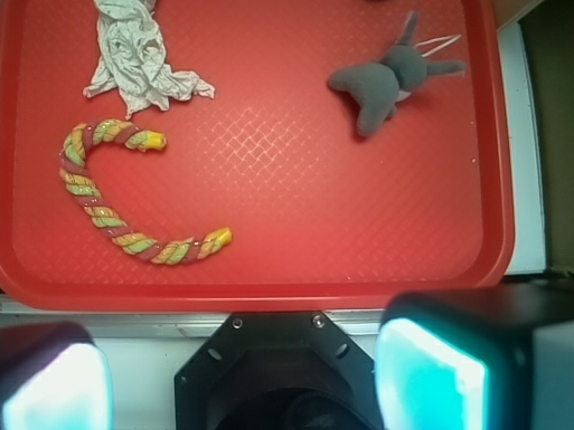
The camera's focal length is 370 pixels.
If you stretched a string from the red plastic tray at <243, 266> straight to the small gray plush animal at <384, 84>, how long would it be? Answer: 6.9 inches
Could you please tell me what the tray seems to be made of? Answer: The tray seems to be made of plastic.
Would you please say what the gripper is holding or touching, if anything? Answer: The gripper does not appear to be holding or touching anything.
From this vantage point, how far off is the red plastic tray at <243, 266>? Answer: 11.6 inches
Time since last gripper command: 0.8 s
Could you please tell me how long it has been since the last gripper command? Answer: It has been 0.8 seconds since the last gripper command.
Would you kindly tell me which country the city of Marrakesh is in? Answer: Marrakesh is in Morocco.
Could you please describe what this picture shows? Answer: The picture shows a red tray holding a gray plush toy, a crumpled whitish cloth and a curved, twisted multicoloured rope-like object, with parts of a dark gripper and bright glowing areas at the bottom.
